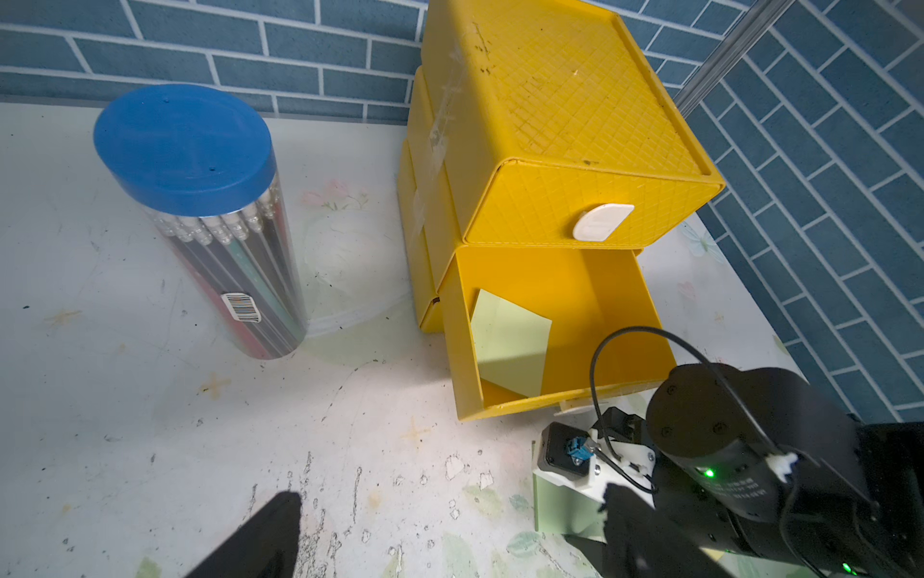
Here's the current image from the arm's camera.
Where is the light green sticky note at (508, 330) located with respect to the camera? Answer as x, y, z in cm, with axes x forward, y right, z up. (30.2, 5.3, -1.9)
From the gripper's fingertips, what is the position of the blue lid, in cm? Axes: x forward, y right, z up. (5.3, -12.4, 12.3)
